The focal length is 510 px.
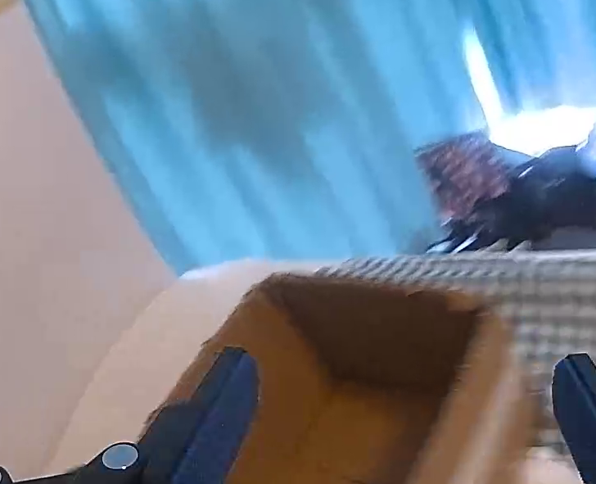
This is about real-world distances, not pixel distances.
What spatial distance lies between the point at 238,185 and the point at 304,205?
194mm

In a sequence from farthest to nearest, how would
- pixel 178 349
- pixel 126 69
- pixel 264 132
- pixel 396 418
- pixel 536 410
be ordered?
1. pixel 264 132
2. pixel 126 69
3. pixel 178 349
4. pixel 396 418
5. pixel 536 410

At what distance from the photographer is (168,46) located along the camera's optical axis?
3.025ft

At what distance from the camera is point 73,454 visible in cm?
61.8

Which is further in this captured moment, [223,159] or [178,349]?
[223,159]

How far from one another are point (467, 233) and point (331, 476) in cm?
118.9

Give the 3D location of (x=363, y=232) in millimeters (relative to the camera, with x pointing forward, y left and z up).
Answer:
(1312, -171, 25)

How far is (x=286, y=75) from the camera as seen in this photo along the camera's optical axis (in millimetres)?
1128

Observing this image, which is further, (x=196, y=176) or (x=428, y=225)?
(x=428, y=225)

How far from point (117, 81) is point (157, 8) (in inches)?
6.88

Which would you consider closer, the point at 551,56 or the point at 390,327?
the point at 390,327

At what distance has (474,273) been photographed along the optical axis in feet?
1.622

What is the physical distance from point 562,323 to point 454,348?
0.135 metres

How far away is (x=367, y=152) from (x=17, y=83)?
2.970ft

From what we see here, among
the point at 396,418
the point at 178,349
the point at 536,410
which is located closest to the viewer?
the point at 536,410

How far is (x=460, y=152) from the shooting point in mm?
1646

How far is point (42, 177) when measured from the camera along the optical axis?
700 millimetres

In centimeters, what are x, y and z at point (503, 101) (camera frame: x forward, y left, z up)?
(191.7, -83.7, 58.8)

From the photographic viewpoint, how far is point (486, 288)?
47.3cm

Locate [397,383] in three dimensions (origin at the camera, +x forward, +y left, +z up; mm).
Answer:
(420, -83, -123)

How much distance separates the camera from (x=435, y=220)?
1533mm

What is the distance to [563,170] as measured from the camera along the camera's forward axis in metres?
1.472

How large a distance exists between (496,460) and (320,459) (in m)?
0.189
